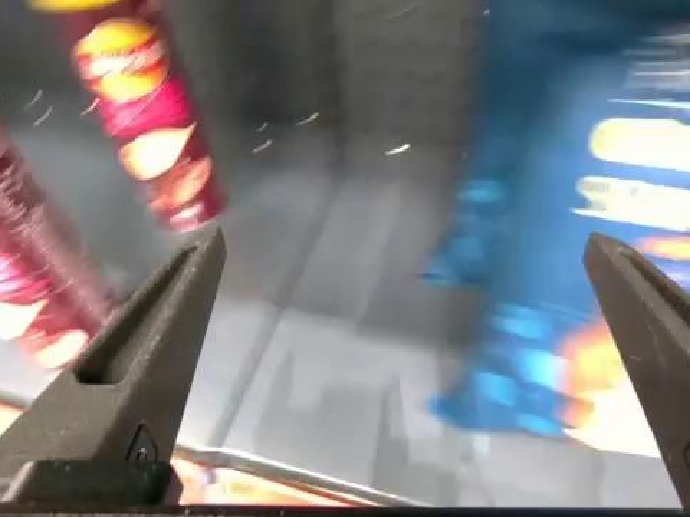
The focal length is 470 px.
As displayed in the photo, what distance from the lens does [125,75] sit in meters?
0.331

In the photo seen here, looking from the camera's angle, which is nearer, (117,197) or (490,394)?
(490,394)

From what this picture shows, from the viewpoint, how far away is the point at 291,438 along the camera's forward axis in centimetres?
32.3

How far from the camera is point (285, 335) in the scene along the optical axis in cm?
38.0

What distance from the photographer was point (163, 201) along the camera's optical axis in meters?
0.420

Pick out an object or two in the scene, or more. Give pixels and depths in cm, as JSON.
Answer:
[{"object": "cans", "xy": [147, 129], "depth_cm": 36.3}, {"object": "blue bag", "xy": [664, 214], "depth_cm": 20.5}]

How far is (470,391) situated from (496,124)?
16.6 centimetres

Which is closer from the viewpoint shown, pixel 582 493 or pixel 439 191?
pixel 582 493

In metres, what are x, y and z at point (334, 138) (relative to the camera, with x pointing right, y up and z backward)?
(-0.011, 0.113, -0.441)

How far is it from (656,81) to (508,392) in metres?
0.175

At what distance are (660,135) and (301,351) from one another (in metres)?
0.275

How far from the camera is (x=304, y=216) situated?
471 mm

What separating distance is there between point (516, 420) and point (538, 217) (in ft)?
0.396

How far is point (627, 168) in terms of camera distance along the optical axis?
0.202 metres

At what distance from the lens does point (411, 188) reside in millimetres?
458

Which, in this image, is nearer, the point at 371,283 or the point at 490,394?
the point at 490,394

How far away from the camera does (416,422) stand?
12.68 inches

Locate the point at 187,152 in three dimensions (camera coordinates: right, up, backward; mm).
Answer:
(-128, 86, -388)
